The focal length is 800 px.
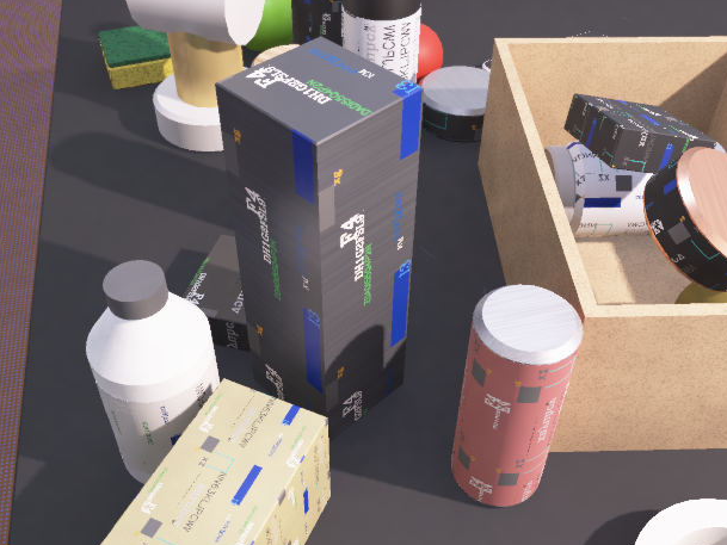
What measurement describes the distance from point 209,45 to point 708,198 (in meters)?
0.415

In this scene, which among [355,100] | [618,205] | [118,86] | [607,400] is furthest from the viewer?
[118,86]

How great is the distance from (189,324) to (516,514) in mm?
215

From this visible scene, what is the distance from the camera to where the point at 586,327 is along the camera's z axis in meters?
0.412

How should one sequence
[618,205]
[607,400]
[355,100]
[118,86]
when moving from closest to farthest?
1. [355,100]
2. [607,400]
3. [618,205]
4. [118,86]

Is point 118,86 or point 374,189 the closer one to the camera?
point 374,189

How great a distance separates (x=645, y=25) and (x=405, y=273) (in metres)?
0.608

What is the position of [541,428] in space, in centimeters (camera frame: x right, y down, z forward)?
(9.1, 8.0, 40.9)

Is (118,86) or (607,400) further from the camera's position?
(118,86)

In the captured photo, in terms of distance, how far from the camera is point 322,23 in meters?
0.721

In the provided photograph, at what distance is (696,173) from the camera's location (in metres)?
0.460

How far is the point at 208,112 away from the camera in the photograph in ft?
2.295

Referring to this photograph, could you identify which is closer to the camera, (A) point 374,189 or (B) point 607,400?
(A) point 374,189

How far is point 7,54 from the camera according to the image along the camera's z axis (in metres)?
2.471

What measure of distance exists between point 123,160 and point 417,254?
0.282 metres

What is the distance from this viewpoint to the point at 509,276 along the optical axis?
58.6cm

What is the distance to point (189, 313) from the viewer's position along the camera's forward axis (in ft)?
1.379

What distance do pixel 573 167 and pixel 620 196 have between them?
1.55 inches

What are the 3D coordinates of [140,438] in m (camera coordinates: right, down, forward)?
(-0.121, 0.090, 0.434)

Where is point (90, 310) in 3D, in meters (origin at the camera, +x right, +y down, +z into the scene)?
(-0.196, 0.027, 0.572)

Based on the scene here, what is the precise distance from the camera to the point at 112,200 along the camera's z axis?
0.664 meters

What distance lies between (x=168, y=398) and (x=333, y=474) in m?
0.118

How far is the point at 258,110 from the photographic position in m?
0.360
